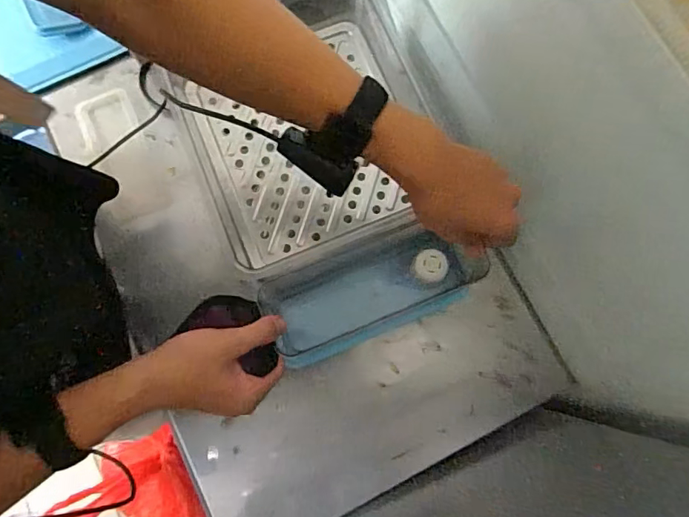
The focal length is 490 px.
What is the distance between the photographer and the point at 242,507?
2.117 ft

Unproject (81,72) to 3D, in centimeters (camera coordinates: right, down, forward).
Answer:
(-41.0, -29.0, 77.2)

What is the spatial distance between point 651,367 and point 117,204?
0.771 metres

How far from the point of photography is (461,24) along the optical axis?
0.547 meters

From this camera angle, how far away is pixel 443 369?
0.682 meters

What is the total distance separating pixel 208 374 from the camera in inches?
16.57

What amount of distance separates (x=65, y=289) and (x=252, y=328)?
216 mm

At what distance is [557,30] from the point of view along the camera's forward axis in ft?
1.281

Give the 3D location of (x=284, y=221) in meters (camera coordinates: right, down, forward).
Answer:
(-0.069, -0.043, 0.570)

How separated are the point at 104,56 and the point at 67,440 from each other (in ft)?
2.017

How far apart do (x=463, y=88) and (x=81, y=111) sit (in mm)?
574

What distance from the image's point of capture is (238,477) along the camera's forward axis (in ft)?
2.137

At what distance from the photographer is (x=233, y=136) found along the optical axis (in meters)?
0.597

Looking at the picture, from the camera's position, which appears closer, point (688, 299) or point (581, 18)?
point (581, 18)

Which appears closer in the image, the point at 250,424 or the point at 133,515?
the point at 250,424

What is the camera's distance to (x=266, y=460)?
2.161ft

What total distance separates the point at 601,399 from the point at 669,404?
75mm

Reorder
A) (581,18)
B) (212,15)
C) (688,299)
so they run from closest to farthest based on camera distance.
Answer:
(212,15)
(581,18)
(688,299)

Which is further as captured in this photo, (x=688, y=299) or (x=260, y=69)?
(x=688, y=299)

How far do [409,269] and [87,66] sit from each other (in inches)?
23.75

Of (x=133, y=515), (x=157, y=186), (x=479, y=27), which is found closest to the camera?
(x=479, y=27)

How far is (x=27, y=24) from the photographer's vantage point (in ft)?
2.400

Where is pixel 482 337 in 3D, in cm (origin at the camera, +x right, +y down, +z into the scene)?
(19.3, 11.1, 68.6)
